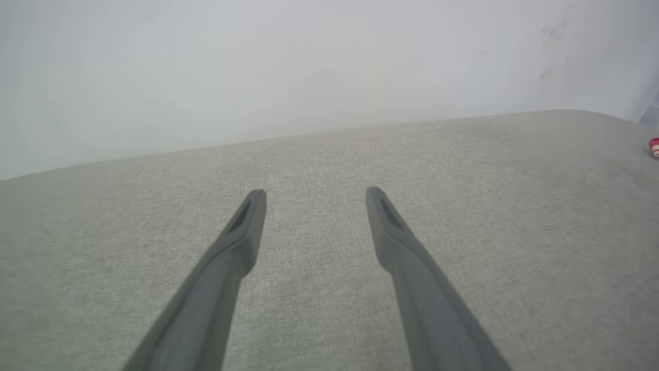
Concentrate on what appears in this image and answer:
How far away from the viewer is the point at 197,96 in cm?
48.9

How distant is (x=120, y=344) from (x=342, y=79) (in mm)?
515

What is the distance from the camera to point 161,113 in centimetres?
49.2

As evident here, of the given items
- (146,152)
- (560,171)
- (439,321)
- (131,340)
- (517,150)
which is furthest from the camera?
(146,152)

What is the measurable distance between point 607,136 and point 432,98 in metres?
0.323

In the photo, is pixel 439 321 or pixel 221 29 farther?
pixel 221 29

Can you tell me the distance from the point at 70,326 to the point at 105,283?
0.030 metres

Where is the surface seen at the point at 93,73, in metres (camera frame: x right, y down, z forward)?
(-0.426, -0.182, 0.433)

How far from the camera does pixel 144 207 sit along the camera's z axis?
0.762 feet

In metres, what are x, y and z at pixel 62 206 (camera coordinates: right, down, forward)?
(-0.272, 0.032, 0.241)

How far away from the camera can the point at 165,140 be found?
1.712 feet

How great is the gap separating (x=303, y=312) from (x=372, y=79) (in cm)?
49.9

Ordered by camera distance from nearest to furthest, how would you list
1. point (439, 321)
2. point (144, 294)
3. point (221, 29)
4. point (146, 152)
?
point (439, 321) < point (144, 294) < point (221, 29) < point (146, 152)

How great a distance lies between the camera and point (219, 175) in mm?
279

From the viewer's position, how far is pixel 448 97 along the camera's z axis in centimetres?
60.3

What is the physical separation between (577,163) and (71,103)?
800 millimetres

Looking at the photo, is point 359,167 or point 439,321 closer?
point 439,321

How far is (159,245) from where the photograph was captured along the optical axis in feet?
0.633

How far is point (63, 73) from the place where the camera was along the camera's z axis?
422 mm

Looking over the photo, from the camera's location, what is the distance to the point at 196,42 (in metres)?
0.441

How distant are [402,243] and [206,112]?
533 mm

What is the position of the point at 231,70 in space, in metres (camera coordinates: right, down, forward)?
(-0.187, -0.201, 0.477)

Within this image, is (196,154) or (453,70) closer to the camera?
(196,154)
